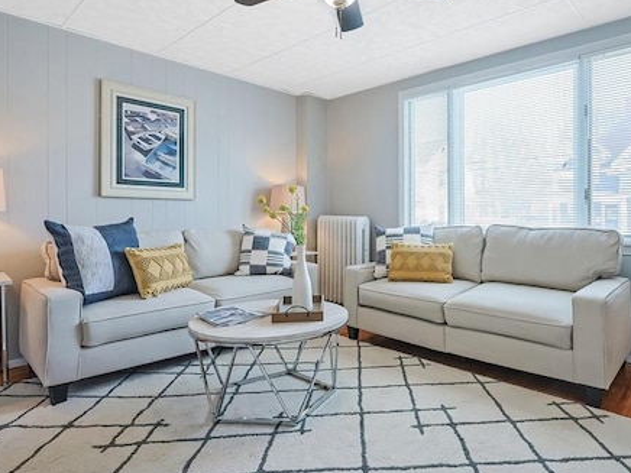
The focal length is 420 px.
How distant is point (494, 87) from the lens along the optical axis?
3483 millimetres

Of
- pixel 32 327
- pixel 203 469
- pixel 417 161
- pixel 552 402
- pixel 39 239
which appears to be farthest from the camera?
pixel 417 161

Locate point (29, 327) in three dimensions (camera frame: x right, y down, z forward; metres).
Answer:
(-1.67, 0.53, 2.71)

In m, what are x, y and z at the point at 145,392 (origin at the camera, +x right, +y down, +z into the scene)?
(-0.97, 0.91, 2.60)

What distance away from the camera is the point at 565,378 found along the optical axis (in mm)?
2184

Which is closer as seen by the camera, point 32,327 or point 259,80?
point 32,327

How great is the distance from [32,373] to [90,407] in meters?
0.83

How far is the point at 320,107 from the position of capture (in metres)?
4.89

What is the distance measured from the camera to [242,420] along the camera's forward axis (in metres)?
2.16

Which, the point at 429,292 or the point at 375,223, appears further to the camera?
the point at 375,223

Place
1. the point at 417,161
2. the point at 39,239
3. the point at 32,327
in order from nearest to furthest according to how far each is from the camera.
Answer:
1. the point at 32,327
2. the point at 39,239
3. the point at 417,161

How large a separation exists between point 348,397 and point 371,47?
104 inches

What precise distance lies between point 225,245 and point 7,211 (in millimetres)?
1520

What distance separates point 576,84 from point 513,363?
2.15 m

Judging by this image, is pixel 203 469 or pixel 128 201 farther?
pixel 128 201

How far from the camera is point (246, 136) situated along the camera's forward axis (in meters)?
4.39

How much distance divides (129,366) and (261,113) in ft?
9.24

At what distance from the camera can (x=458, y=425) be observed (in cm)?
201

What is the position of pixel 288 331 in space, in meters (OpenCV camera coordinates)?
(-0.12, 0.45, 2.03)

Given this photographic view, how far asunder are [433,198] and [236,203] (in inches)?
78.1

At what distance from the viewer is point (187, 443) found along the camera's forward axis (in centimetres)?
201

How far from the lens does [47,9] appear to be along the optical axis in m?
2.92

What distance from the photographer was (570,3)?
249cm
